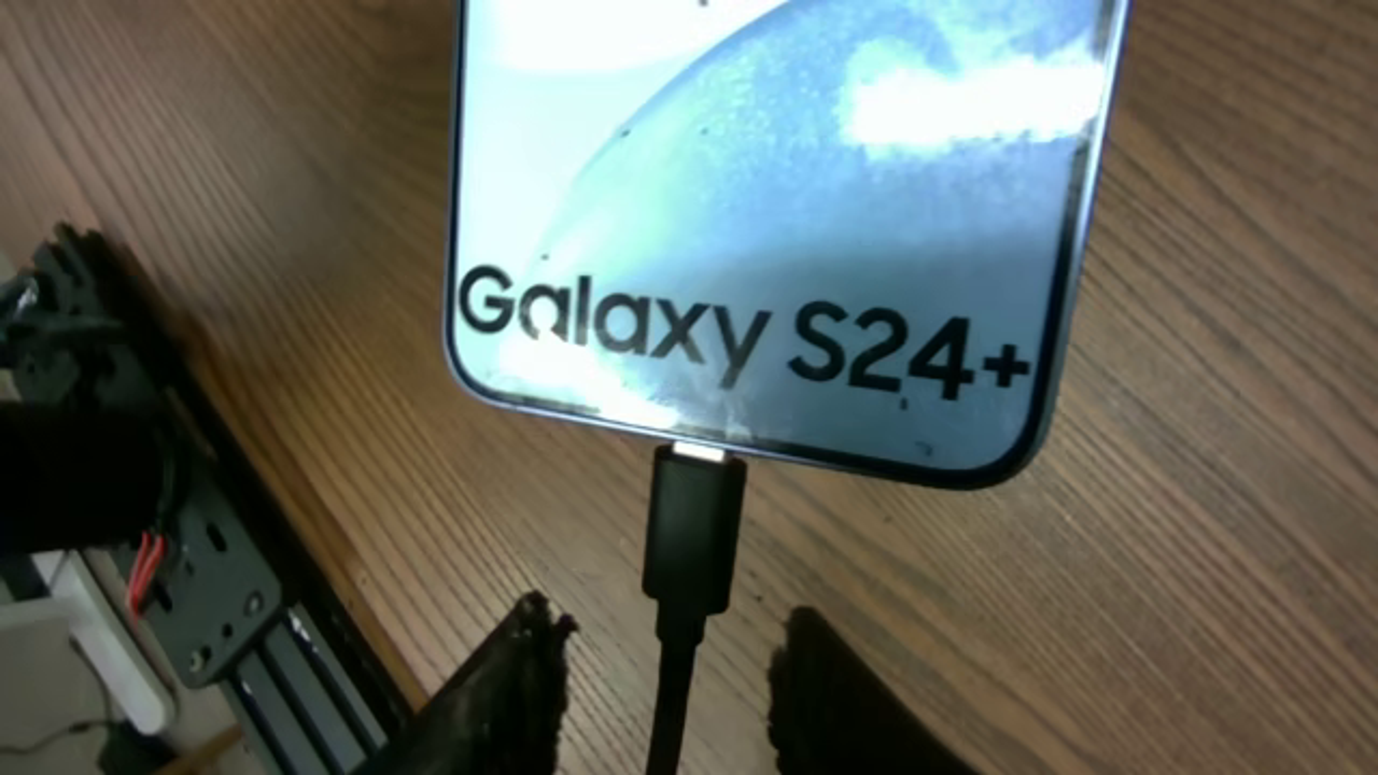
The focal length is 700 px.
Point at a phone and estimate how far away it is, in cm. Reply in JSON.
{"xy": [771, 186], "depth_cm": 7.8}
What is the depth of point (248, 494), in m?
0.323
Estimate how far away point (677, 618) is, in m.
0.088
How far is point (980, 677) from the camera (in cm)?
23.8
